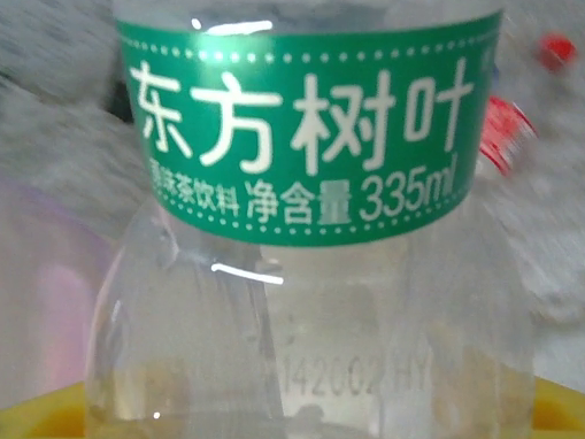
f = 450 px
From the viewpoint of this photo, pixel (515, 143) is 0.368 m away.
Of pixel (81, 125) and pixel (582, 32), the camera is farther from pixel (81, 125).
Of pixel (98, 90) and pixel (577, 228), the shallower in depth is pixel (577, 228).
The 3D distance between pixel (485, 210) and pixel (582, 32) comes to 0.194 m.
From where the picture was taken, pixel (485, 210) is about 0.399 m away.
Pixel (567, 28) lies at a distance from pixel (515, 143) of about 0.149 m.
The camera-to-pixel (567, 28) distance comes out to 0.415 m.
